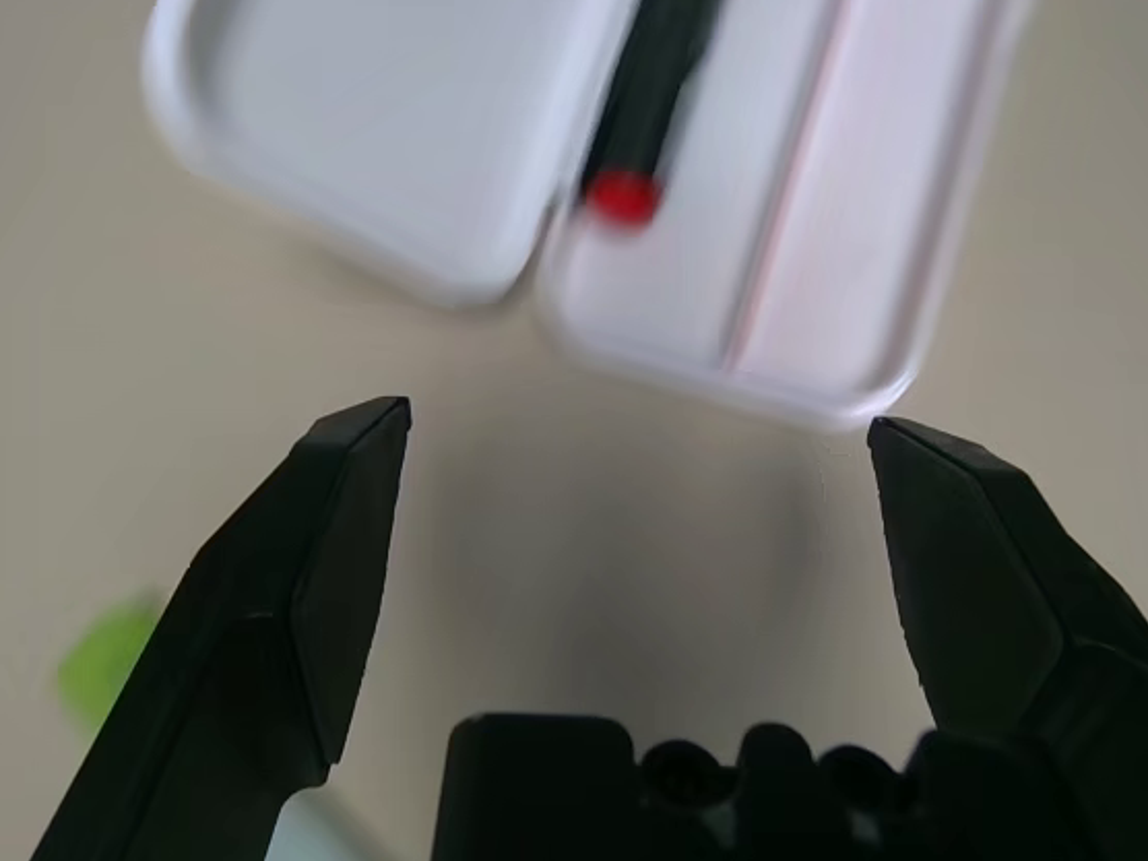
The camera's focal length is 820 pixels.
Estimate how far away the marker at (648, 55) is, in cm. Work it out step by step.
True size ≈ 1.7 cm
Endpoints: (623, 48), (692, 69)
Size in the image = √((692 - 623)² + (69 - 48)²) = 72 px
Distance = focal length · true size / size in the image = 820 · 1.7 / 72 = 19.4 cm
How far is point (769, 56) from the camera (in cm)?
19.9
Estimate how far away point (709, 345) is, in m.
0.19
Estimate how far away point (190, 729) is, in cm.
6.8
